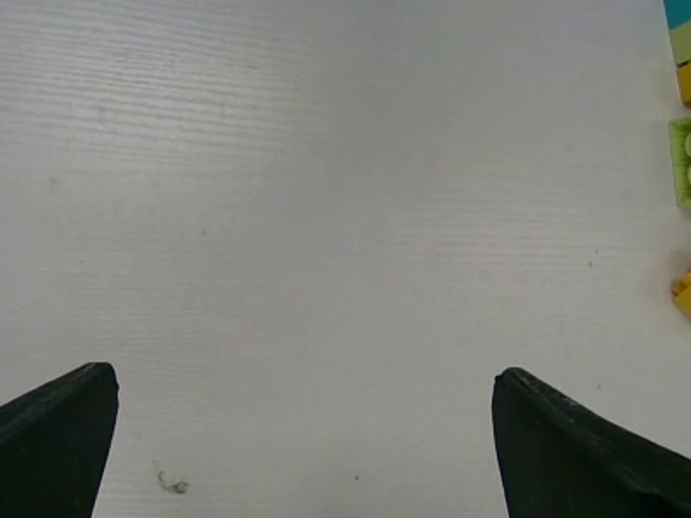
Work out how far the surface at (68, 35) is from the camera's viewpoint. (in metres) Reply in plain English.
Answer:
The surface at (68, 35) appears at a camera distance of 0.326 m.
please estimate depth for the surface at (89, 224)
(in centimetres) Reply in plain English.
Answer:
In this image, the depth of the surface at (89, 224) is roughly 32.6 cm.
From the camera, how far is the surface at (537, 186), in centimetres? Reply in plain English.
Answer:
From where the picture was taken, the surface at (537, 186) is about 36.7 cm away.
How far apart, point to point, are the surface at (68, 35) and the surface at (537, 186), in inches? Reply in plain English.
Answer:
A string stretched from the surface at (68, 35) to the surface at (537, 186) would measure 9.8 in.
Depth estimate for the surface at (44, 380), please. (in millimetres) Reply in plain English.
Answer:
The distance between the lens and the surface at (44, 380) is 322 mm.
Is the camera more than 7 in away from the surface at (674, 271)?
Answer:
Yep
